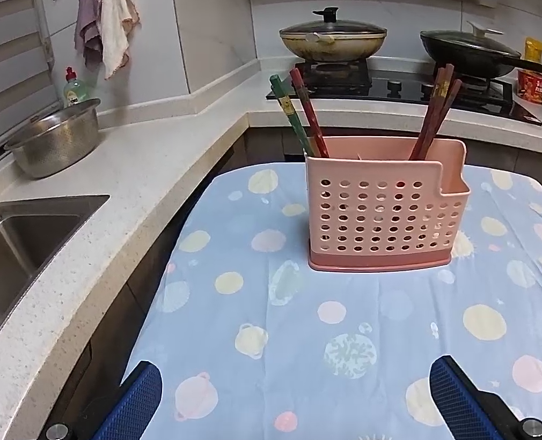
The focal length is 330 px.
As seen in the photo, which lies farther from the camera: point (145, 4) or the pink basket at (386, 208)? point (145, 4)
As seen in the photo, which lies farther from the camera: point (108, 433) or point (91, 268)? point (91, 268)
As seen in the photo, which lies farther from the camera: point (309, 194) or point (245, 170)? point (245, 170)
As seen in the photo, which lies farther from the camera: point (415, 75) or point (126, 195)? point (415, 75)
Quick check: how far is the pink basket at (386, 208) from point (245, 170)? 314 mm
